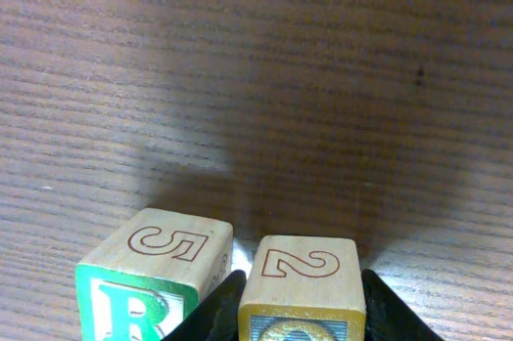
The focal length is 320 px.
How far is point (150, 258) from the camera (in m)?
0.079
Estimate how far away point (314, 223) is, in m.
0.097
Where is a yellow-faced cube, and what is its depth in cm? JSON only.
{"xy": [302, 311], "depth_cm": 7.1}
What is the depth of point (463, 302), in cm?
10.3
